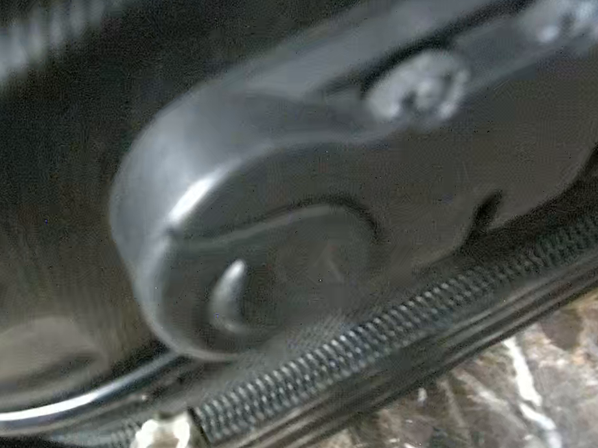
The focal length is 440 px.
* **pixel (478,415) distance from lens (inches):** 6.9
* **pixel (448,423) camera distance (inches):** 6.9
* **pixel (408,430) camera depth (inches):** 6.9
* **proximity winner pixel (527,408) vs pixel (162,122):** pixel (162,122)
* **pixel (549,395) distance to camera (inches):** 7.0
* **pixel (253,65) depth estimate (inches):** 2.0
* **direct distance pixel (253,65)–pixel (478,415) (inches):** 6.7
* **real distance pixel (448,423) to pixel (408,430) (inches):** 0.6
